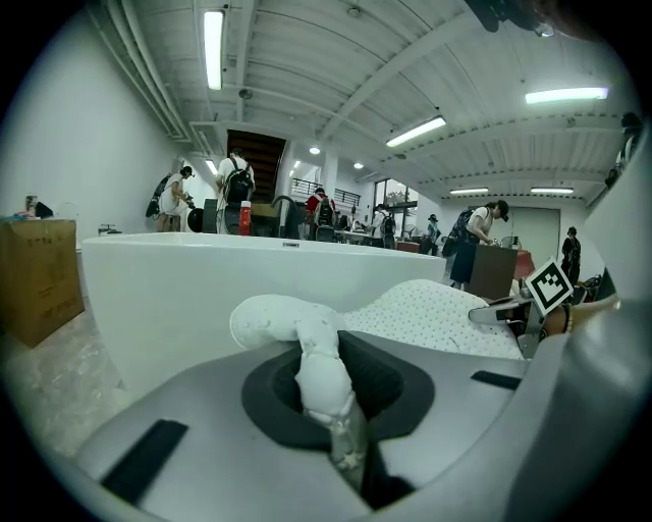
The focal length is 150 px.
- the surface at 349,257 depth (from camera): 41.2 centimeters.
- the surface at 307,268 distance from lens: 36.0 centimeters.
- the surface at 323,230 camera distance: 227.8 centimeters.
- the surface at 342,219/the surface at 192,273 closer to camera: The surface at 192,273.
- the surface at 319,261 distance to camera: 37.2 centimeters.
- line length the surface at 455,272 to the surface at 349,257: 209.7 centimeters.
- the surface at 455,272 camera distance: 170.6 centimeters.
